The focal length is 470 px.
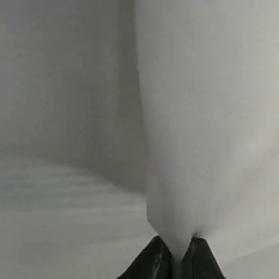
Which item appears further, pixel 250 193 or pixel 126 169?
pixel 250 193

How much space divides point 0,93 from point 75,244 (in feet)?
0.20

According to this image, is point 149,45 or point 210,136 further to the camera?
point 210,136

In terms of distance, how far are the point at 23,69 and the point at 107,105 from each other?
0.079 ft

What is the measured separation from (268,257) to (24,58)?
5.60 inches

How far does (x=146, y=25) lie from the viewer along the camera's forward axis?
124mm

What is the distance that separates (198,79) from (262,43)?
0.072 ft

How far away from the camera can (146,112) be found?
0.14 metres

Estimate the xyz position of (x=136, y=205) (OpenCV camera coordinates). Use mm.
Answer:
(-1, 22, 157)

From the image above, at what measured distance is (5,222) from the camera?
0.14m

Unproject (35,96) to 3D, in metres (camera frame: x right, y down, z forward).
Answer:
(-0.026, -0.010, 0.123)

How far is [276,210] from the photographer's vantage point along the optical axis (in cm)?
18.2

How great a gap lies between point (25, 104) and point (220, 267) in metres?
0.12

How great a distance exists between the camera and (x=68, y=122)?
0.428 feet

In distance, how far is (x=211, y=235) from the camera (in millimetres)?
175

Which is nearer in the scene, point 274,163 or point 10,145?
point 10,145

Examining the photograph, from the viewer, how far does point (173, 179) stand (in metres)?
0.15

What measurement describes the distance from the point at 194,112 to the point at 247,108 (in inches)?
0.73

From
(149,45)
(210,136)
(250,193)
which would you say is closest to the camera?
(149,45)

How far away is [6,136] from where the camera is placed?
12.7cm

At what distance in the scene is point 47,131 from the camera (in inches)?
5.12

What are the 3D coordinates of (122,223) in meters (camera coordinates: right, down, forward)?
(-0.006, 0.029, 0.160)

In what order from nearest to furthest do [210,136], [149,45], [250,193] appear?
[149,45] → [210,136] → [250,193]
